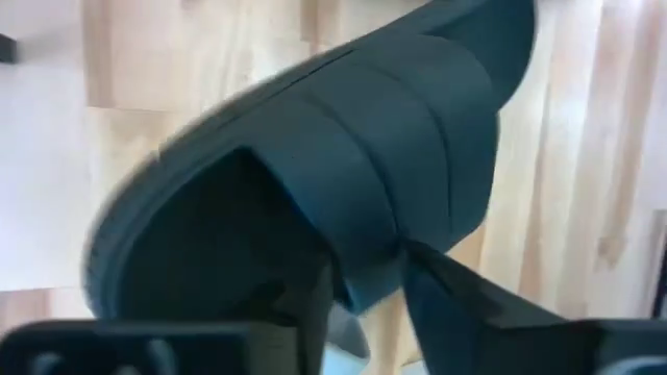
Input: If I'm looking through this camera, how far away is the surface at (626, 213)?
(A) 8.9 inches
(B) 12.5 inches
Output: B
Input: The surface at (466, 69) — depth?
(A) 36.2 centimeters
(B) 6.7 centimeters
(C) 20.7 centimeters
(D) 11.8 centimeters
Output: D
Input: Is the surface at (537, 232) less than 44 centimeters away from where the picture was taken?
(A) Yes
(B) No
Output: A
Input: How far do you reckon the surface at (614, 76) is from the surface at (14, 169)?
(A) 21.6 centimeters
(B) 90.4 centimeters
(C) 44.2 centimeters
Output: C
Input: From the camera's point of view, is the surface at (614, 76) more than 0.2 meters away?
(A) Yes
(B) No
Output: A
